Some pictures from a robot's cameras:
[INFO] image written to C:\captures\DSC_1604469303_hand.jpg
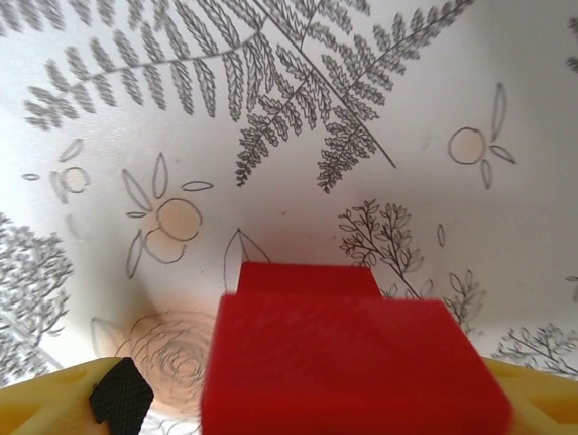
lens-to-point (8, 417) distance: 0.070 m
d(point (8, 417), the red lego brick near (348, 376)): 0.064 m
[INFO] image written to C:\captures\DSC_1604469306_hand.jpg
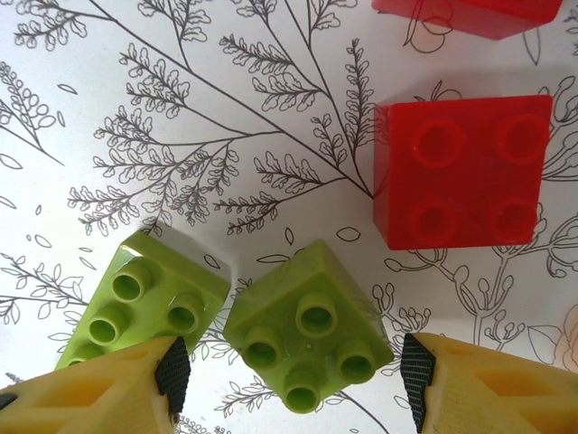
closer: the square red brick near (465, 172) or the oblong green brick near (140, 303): the square red brick
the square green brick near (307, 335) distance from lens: 0.082 m
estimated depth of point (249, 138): 0.091 m
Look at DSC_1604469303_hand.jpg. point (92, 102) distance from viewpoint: 0.081 m
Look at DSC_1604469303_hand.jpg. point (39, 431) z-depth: 0.060 m
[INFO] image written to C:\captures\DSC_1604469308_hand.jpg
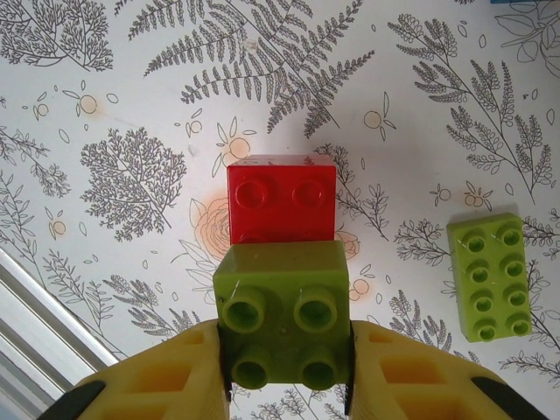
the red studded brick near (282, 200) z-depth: 0.096 m
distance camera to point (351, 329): 0.085 m
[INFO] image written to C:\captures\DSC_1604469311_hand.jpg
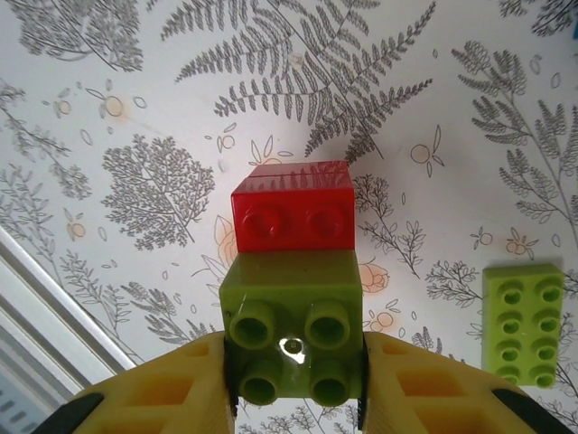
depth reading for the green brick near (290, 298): 0.079 m
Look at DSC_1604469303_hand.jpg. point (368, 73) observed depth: 0.081 m
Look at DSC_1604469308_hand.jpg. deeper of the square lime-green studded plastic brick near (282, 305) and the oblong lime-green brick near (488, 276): the oblong lime-green brick
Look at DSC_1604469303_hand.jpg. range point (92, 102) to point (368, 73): 0.058 m
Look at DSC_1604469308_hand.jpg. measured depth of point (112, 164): 0.181 m
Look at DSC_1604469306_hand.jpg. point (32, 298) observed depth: 0.109 m
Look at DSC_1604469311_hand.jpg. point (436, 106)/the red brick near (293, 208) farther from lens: point (436, 106)
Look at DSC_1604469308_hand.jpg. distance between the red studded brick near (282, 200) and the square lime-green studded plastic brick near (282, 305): 0.029 m
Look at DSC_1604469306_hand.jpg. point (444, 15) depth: 0.074 m
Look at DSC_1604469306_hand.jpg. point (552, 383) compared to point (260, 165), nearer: point (552, 383)
